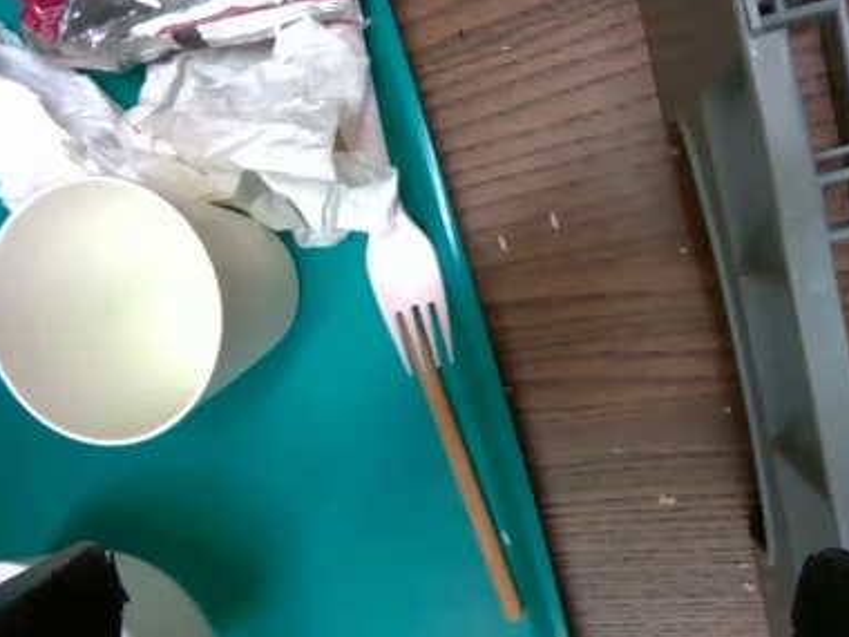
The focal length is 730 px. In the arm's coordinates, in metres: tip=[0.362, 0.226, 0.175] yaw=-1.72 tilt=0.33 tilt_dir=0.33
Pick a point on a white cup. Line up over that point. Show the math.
White cup: at (137, 282)
Going straight down, the gripper lands at: (534, 348)
Gap right in the picture ≈ -0.140 m
Gap up in the picture ≈ 0.025 m
Picture right, in the arm's axes = (cos(yaw), sin(yaw)) = (cos(-1.72), sin(-1.72)) = (-0.149, -0.989)
Picture up, in the arm's axes = (-sin(yaw), cos(yaw)) = (0.989, -0.149)
Move = gap right × picture right + gap up × picture up = -0.140 × (-0.149, -0.989) + 0.025 × (0.989, -0.149) = (0.046, 0.135) m
Target = tip + move = (0.362, 0.226) + (0.046, 0.135) = (0.408, 0.361) m
Distance to move = √(0.046² + 0.135²) = 0.143 m
Lined up to begin with (within 0.02 m)? 0.143 ≥ 0.02, so no
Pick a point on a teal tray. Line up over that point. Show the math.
Teal tray: at (287, 501)
Going straight down, the gripper lands at: (534, 348)
Gap right in the picture ≈ -0.098 m
Gap up in the picture ≈ -0.065 m
Picture right, in the arm's axes = (cos(yaw), sin(yaw)) = (cos(-1.72), sin(-1.72)) = (-0.149, -0.989)
Picture up, in the arm's axes = (-sin(yaw), cos(yaw)) = (0.989, -0.149)
Move = gap right × picture right + gap up × picture up = -0.098 × (-0.149, -0.989) + (-0.065) × (0.989, -0.149) = (-0.050, 0.107) m
Target = tip + move = (0.362, 0.226) + (-0.050, 0.107) = (0.312, 0.333) m
Distance to move = √((-0.050)² + 0.107²) = 0.118 m
Lined up to begin with (within 0.02 m)? 0.118 ≥ 0.02, so no
